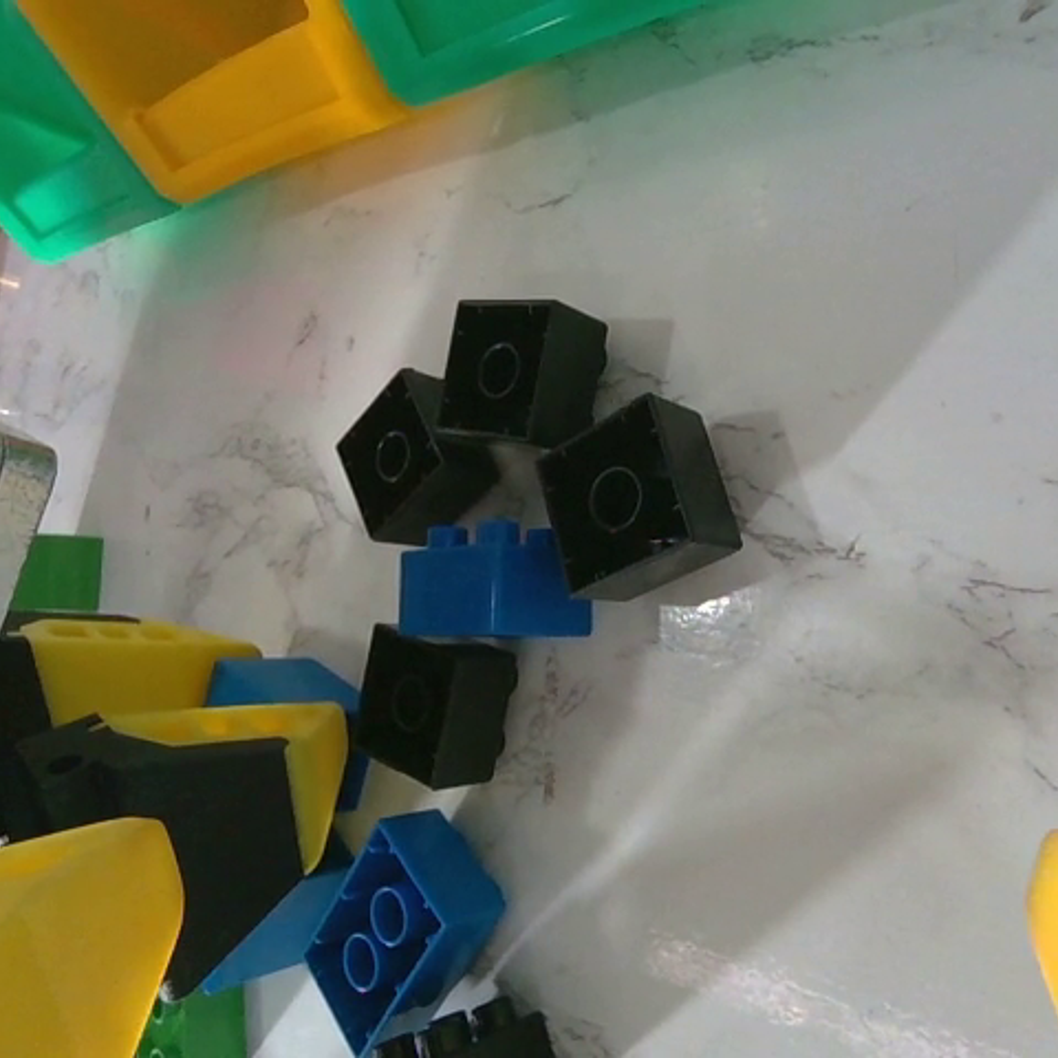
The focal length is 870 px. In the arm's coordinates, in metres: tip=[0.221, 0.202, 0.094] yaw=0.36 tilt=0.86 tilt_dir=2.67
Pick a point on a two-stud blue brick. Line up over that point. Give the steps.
Two-stud blue brick: at (402, 926)
Where the gripper would land: (886, 795)
Error right in the picture ≈ -0.113 m
Error up in the picture ≈ -0.038 m
Picture right, in the arm's axes = (cos(yaw), sin(yaw)) = (cos(0.36), sin(0.36)) = (0.936, 0.352)
Picture up, in the arm's axes = (-sin(yaw), cos(yaw)) = (-0.352, 0.936)
Move = error right · picture right + error up · picture up = -0.113 · (0.936, 0.352) + (-0.038) · (-0.352, 0.936) = (-0.092, -0.075) m
Target = tip + move = (0.221, 0.202) + (-0.092, -0.075) = (0.129, 0.127) m
Distance to move = √((-0.092)² + (-0.075)²) = 0.119 m
Lined up already (within 0.02 m)? 0.119 ≥ 0.02, so no
